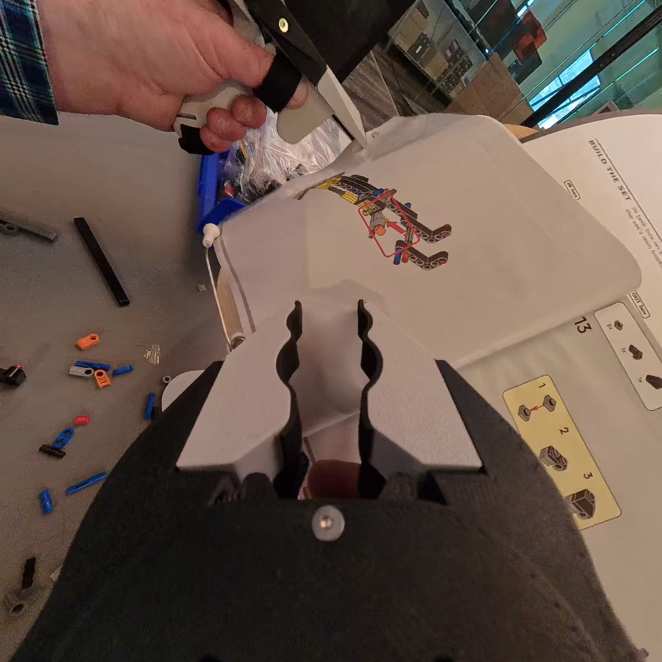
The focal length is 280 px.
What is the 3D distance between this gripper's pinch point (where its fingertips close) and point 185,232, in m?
0.299

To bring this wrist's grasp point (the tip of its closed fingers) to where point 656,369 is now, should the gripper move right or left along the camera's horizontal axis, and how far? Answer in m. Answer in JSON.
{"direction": "right", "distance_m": 0.162}

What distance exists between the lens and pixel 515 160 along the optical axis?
0.156 m

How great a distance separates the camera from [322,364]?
0.470ft

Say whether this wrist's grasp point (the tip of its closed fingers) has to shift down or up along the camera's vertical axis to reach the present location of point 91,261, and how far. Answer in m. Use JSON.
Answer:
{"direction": "up", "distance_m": 0.056}

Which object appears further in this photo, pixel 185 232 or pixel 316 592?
pixel 185 232

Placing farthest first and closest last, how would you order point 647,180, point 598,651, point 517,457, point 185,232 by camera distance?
point 185,232
point 647,180
point 517,457
point 598,651

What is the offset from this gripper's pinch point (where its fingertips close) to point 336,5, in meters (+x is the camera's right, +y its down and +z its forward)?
(0.015, -0.935, 0.658)

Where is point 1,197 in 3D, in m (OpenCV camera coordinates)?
(-0.308, -0.125, 0.260)

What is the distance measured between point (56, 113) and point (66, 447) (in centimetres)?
24.4

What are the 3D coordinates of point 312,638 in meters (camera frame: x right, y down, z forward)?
(-0.003, 0.042, 0.038)

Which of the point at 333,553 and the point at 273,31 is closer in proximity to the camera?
the point at 333,553

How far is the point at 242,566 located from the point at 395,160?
0.211m

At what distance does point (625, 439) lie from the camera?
136 mm

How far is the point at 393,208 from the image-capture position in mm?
165

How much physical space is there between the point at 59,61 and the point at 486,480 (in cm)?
29.8

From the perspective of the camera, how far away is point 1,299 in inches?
9.22

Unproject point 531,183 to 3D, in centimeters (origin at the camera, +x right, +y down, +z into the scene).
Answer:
(10.8, -7.9, 15.0)

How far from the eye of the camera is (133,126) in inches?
14.54

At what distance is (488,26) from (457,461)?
6.216 metres

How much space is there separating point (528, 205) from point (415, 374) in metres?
0.126

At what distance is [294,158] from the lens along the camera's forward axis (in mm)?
316

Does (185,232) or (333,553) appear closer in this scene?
(333,553)

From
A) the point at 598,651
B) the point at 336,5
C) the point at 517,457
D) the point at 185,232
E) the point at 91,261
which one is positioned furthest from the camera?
the point at 336,5

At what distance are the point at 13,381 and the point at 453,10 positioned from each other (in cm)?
586.3

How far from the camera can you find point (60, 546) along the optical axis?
20.4 centimetres

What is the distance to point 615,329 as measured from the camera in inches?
5.62
